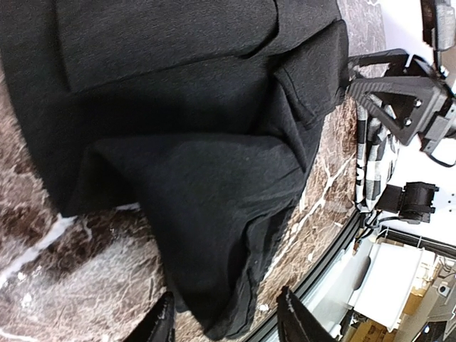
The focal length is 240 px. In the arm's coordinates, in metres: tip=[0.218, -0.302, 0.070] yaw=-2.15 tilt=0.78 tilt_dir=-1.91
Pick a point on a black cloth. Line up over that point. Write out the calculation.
Black cloth: at (181, 107)
Going straight down, the gripper lands at: (157, 249)
Error right in the image ≈ 0.018 m
Error up in the image ≈ 0.078 m
Image right, in the arm's axes = (cos(yaw), sin(yaw)) = (cos(-2.15), sin(-2.15)) = (-0.547, -0.837)
Image up, in the arm's axes = (-sin(yaw), cos(yaw)) = (0.837, -0.547)
Move = error right * image right + error up * image up = 0.018 * (-0.547, -0.837) + 0.078 * (0.837, -0.547) = (0.055, -0.058) m
Goal = tip + move = (0.218, -0.302) + (0.055, -0.058) = (0.273, -0.360) m
Length of the move = sqrt(0.055^2 + (-0.058)^2) = 0.080 m
Lined up before moving (within 0.02 m)? 0.080 >= 0.02, so no
